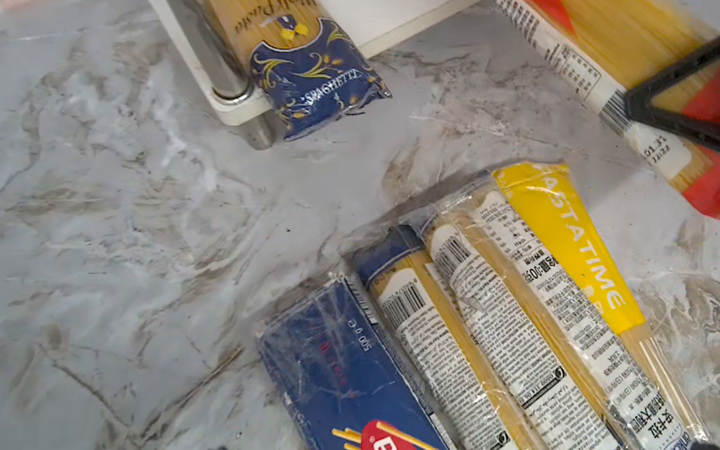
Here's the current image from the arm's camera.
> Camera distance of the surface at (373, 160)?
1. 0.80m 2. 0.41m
2.
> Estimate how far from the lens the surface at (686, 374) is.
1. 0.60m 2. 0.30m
2.
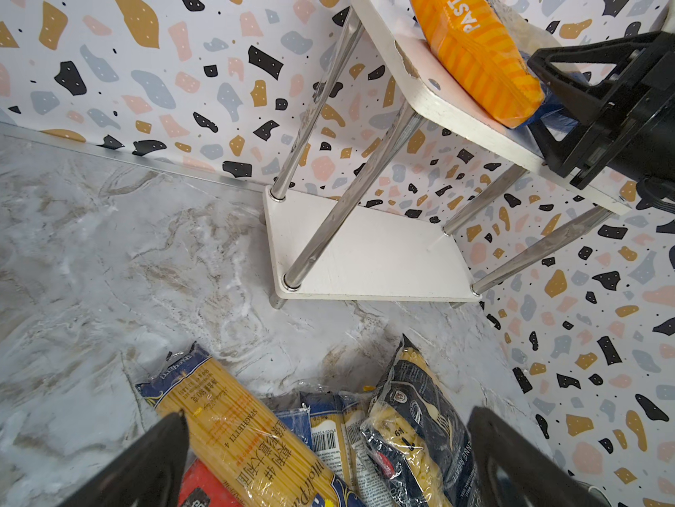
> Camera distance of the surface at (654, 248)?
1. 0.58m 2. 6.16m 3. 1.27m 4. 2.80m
1.
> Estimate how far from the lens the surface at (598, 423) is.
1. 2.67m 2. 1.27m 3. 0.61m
3.
